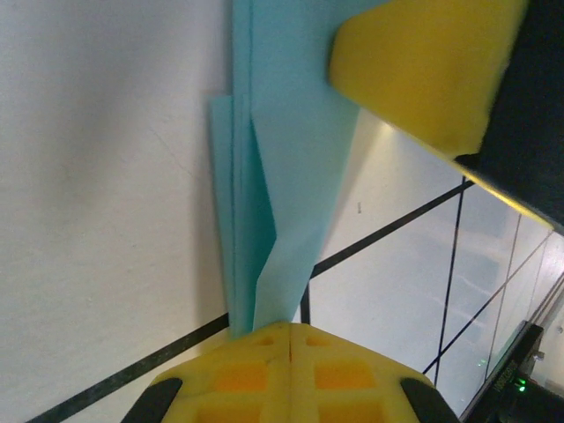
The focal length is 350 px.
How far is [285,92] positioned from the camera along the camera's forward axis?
0.256 ft

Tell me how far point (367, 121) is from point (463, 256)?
0.389 feet

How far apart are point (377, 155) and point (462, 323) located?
15.5 cm

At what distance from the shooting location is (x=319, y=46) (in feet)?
0.265

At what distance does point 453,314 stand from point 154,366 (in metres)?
0.174

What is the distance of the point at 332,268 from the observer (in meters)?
0.107

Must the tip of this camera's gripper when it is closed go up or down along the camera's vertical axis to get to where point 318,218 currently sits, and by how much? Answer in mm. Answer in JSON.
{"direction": "up", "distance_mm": 33}

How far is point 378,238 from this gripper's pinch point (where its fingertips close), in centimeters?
4.9

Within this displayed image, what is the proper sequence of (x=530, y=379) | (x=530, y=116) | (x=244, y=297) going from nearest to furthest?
(x=530, y=116)
(x=244, y=297)
(x=530, y=379)

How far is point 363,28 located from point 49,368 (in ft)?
0.295

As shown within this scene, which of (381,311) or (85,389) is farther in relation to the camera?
(381,311)

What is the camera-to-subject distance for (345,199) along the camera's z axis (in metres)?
0.102

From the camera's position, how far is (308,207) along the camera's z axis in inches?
3.66

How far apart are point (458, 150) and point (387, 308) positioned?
9.0 centimetres

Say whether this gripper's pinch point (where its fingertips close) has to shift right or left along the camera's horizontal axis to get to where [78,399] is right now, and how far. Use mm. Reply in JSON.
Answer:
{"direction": "left", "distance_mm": 39}

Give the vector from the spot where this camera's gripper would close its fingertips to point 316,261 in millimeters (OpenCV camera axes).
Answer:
(9, -20, 7)

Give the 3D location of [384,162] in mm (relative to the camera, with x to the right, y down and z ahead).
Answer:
(33, -16, 111)

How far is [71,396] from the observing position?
6.4 centimetres

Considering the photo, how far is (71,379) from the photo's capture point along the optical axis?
63 mm

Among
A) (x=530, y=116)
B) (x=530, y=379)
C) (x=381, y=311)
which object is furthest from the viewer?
(x=530, y=379)

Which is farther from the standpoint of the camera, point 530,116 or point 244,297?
point 244,297

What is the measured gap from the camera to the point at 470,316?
217 millimetres

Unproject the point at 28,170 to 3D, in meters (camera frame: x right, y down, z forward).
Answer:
(-0.037, -0.006, 0.051)

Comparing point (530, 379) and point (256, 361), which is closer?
point (256, 361)

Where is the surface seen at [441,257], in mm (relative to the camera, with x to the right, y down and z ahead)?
(75, 21, 162)

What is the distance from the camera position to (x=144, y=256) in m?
0.066

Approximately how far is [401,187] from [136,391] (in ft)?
0.325
